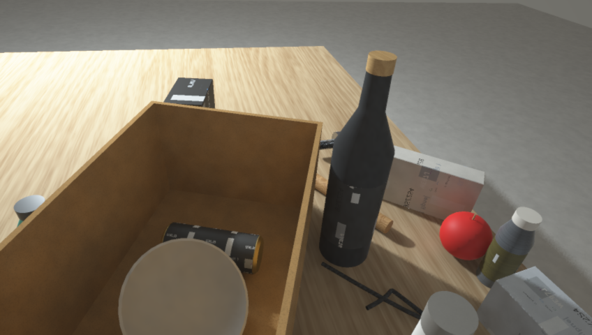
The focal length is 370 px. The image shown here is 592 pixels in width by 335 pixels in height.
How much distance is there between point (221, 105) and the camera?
916mm

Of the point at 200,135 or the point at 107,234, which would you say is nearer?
the point at 107,234

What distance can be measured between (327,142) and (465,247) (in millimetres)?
333

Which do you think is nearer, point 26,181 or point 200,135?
point 200,135

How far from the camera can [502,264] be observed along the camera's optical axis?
49.1cm

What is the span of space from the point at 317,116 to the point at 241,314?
1.835ft

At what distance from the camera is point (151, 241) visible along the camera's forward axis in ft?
1.80

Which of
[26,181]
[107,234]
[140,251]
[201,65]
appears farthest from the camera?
[201,65]

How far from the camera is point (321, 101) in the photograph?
0.97 meters

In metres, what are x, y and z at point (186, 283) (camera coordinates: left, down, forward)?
(0.137, 0.144, 0.455)

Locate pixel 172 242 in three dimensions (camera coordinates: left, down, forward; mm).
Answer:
(147, 89, 434)

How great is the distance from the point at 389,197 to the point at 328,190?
20.9 cm

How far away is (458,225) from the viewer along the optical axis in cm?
53.2

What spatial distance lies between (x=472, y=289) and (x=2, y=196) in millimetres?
753

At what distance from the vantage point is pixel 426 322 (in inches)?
8.93

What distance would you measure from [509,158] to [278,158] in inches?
70.67

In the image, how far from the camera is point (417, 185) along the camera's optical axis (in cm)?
61.5

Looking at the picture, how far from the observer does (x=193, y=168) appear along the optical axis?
23.98 inches

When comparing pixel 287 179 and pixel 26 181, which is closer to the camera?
pixel 287 179

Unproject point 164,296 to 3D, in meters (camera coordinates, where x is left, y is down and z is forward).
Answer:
(0.156, 0.153, 0.434)

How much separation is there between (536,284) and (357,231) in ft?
0.72

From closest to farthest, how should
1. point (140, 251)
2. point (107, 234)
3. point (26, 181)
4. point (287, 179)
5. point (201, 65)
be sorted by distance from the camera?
point (107, 234) < point (140, 251) < point (287, 179) < point (26, 181) < point (201, 65)

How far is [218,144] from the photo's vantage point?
57.3 centimetres
